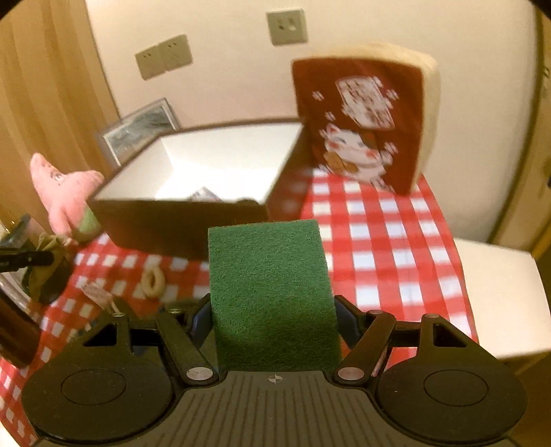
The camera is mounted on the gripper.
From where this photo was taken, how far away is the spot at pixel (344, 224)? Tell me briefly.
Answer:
Maybe 37.6 cm.
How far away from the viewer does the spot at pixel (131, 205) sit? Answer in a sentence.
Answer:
It's 31.7 cm away.
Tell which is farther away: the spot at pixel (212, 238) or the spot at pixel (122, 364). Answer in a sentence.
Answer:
The more distant is the spot at pixel (212, 238).
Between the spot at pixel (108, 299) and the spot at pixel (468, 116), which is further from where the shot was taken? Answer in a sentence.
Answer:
That's the spot at pixel (468, 116).
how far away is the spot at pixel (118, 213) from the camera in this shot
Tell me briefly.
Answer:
34.4 cm, roughly.
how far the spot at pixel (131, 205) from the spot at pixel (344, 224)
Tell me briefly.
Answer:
Close to 31.1 cm.
